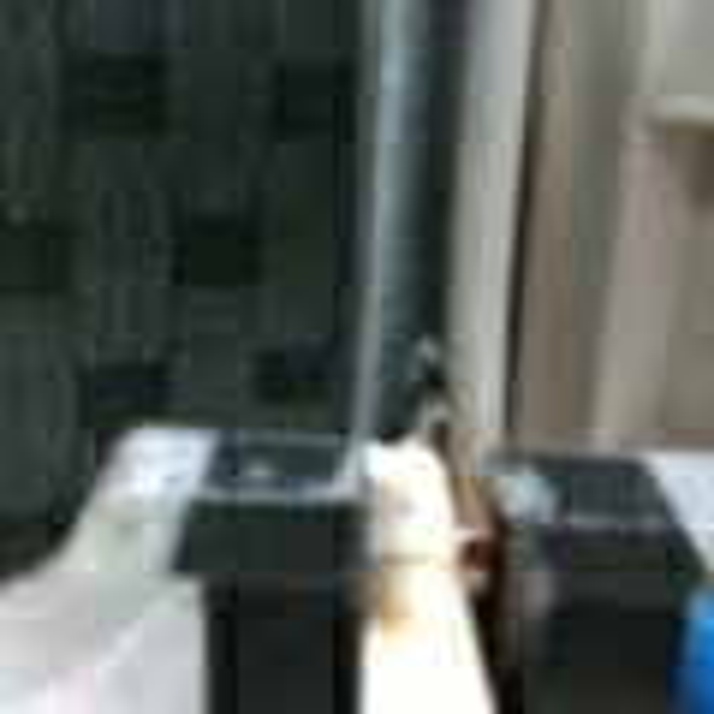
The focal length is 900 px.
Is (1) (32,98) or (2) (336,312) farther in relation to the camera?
(2) (336,312)

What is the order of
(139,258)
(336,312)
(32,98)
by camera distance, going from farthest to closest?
(336,312)
(139,258)
(32,98)

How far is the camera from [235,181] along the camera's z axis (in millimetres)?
348

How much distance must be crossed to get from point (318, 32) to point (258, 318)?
114mm

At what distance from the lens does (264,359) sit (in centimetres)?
38.7

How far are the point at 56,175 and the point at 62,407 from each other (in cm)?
9.1

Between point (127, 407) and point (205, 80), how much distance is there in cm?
13.2

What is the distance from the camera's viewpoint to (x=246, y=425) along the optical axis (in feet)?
1.300

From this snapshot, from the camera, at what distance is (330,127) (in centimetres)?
35.6

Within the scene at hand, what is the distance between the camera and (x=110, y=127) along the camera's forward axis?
320 millimetres

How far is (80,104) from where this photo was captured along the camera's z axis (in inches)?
12.34

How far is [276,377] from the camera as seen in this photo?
39.3 cm

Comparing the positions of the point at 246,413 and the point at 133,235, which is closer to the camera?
the point at 133,235

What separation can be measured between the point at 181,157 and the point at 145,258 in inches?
1.59

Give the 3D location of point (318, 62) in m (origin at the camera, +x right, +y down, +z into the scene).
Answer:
(-0.026, -0.123, 0.344)

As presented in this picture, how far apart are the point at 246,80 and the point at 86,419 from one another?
0.480 ft

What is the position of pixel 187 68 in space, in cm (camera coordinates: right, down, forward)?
(-7.1, -11.3, 32.5)

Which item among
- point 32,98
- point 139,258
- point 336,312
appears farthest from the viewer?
point 336,312

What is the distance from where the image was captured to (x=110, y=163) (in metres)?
0.325

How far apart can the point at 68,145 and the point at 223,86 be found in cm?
5.9

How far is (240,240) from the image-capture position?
1.179 feet

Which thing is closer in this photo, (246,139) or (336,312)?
(246,139)

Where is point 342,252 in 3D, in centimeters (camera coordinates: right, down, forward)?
(-1.9, -5.6, 38.1)
